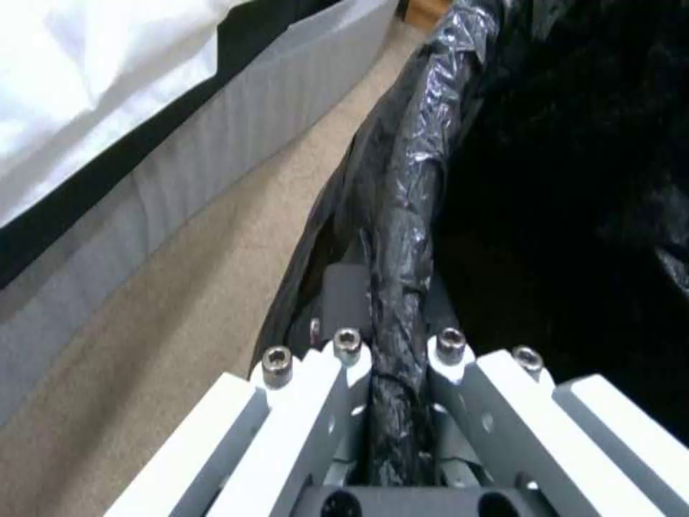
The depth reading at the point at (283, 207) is 67.8 cm.
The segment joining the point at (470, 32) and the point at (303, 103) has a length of 65.2 cm.
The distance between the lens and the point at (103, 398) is 44.9 cm.
